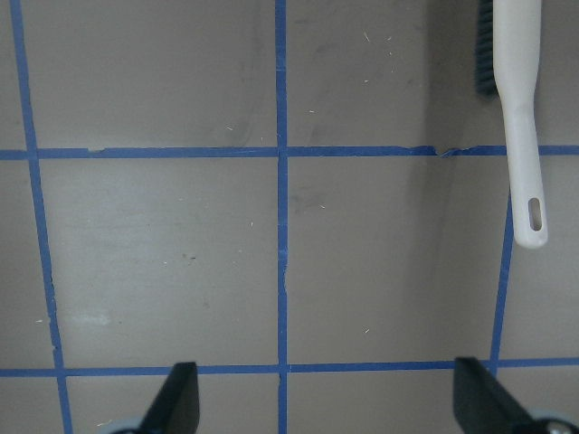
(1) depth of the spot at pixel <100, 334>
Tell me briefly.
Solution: 45.3 cm, roughly.
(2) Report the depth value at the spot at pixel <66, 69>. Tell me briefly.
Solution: That's 39.1 cm.
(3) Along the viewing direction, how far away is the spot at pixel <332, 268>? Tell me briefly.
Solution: It's about 44.3 cm away.
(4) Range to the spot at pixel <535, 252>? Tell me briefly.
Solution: Its depth is about 44.6 cm.
